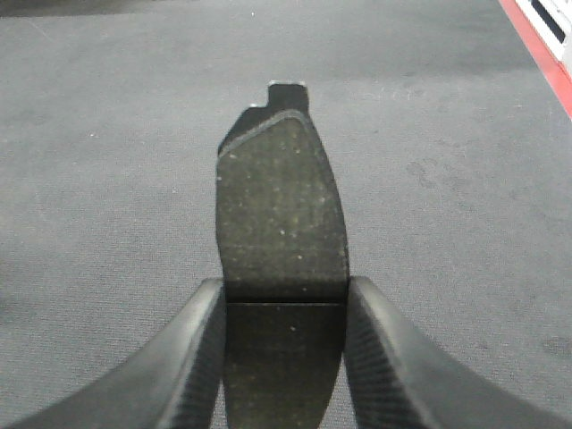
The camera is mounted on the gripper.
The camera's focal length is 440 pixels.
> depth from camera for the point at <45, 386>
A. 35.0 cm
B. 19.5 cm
A.
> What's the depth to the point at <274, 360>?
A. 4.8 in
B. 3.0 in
A.
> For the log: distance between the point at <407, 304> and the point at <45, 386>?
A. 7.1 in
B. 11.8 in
B.
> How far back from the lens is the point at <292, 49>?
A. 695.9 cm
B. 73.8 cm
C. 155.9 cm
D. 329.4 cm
B.
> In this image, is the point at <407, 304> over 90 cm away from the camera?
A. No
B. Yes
A.
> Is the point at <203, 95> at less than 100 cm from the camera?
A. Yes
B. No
A.
